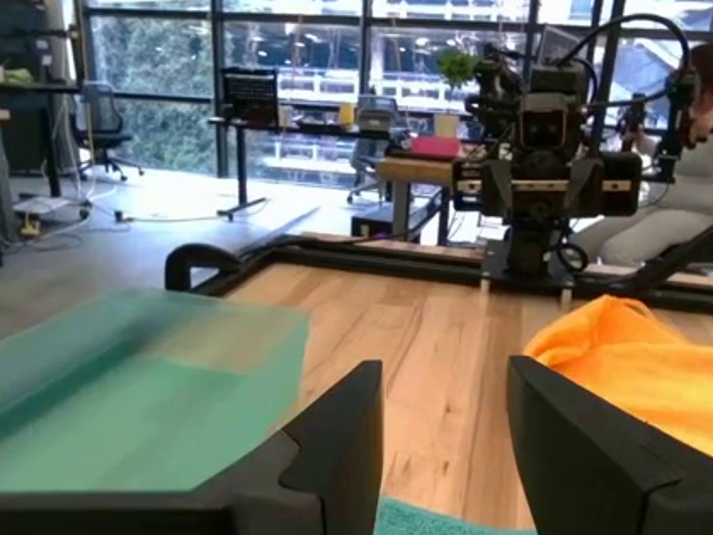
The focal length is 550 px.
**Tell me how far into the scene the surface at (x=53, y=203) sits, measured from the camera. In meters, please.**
4.365 m

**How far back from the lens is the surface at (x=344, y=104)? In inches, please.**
181.6 in

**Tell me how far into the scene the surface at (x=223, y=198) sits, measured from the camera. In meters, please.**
5.139 m

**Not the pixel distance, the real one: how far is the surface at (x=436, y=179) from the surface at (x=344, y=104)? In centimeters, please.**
278.1 cm

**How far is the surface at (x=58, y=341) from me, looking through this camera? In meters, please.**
0.452 m

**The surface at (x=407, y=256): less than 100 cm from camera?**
yes

